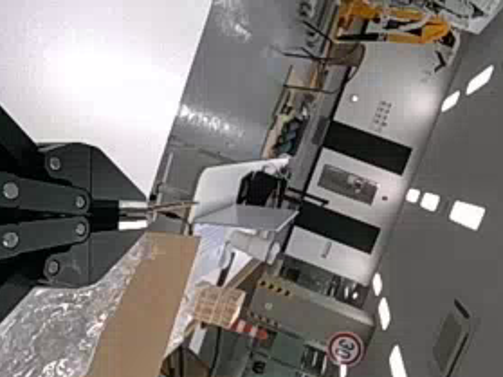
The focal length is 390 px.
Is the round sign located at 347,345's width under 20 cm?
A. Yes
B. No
B
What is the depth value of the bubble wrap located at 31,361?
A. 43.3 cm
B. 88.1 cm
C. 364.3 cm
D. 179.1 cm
A
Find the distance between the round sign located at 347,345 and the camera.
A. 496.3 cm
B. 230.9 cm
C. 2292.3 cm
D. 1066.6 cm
A
